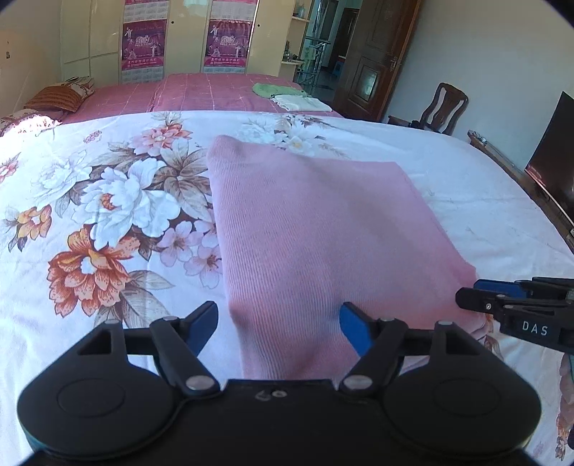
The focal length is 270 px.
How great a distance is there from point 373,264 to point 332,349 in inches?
2.85

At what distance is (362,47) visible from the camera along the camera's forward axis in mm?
2528

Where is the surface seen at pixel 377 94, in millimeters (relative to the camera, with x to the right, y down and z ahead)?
(1106, -1699, 2576)

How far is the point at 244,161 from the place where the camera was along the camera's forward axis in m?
0.256

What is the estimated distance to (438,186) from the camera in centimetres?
40.7

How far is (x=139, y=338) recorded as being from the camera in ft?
0.266

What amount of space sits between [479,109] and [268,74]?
6.465 ft

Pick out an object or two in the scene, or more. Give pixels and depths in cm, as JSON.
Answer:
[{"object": "wooden chair", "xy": [443, 107], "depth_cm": 191.8}, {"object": "white cloth", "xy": [305, 103], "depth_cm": 127.0}, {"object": "pink ribbed garment", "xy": [305, 222], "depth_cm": 19.3}, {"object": "maroon bed cover", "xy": [215, 93], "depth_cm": 124.8}, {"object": "floral bedsheet", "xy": [107, 200], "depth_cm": 24.1}, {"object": "green cloth", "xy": [276, 89], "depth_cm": 137.8}]

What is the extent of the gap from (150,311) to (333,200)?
0.171 m

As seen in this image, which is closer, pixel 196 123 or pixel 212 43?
pixel 196 123

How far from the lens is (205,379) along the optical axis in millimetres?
59

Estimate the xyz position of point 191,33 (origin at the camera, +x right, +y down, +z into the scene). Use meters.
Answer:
(-0.750, -1.774, 1.653)

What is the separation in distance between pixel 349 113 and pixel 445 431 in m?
3.514

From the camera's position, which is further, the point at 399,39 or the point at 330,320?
the point at 399,39

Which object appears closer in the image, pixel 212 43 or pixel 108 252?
pixel 108 252

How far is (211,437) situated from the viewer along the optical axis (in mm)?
41

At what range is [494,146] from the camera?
154.7 cm

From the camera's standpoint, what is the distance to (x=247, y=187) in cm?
21.8
